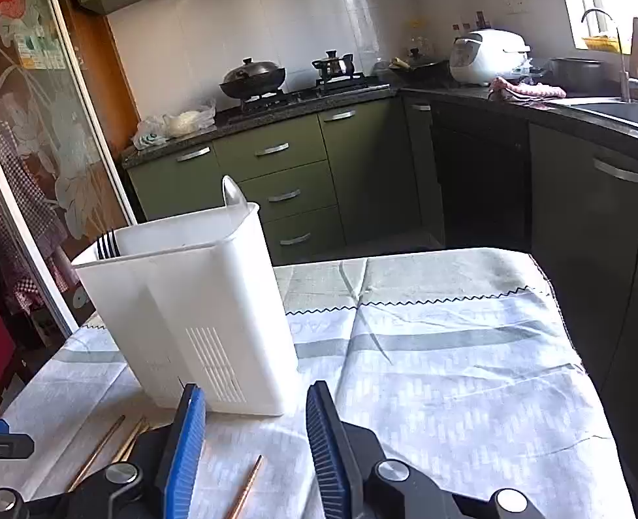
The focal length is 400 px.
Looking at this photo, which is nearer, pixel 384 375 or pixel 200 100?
pixel 384 375

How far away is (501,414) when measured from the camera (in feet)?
0.849

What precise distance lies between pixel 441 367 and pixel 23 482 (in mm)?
393

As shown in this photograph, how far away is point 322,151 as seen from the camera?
174.2 centimetres

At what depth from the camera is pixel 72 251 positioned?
41.86 inches

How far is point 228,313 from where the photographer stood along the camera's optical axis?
251 mm

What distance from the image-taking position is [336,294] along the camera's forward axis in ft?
1.463

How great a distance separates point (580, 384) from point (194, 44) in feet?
7.369

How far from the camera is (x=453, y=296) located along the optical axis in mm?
399

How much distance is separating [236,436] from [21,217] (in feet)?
2.850

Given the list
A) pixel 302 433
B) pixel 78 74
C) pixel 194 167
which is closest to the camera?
pixel 302 433

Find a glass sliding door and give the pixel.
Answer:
(19, 131)

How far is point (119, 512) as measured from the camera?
6.1cm

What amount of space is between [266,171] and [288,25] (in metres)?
0.934

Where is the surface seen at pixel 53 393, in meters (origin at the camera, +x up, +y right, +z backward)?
(-0.151, -0.304, -0.372)

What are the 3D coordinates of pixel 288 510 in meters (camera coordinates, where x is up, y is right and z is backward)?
(-0.161, -0.014, -0.223)

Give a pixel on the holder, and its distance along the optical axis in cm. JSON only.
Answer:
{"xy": [202, 314], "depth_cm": 25.6}

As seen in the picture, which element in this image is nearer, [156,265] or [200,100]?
[156,265]

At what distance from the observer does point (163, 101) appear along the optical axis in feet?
6.536
